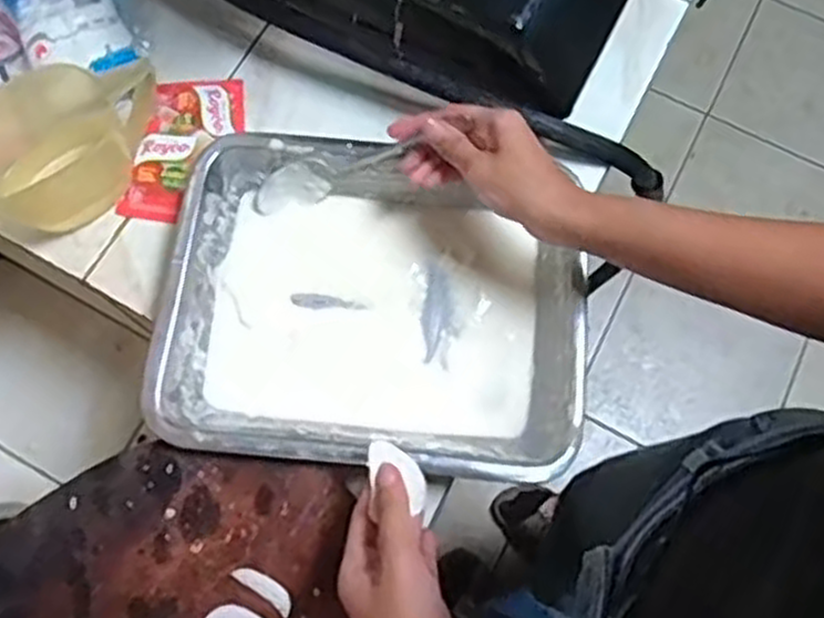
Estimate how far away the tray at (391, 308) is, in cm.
58.1
